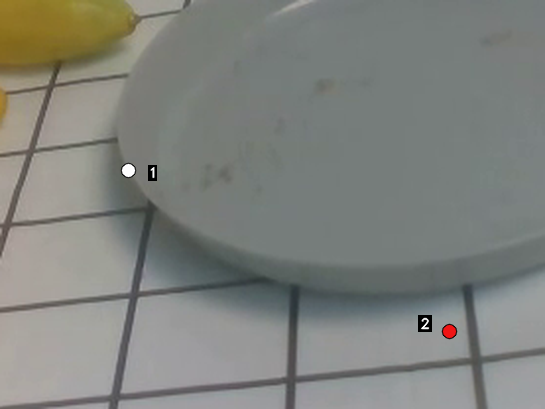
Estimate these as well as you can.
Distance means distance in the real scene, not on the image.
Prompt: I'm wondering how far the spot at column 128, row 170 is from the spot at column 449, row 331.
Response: They're about 0.113 meters apart.

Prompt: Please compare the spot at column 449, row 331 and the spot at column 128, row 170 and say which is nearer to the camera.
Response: The spot at column 449, row 331 sits closer.

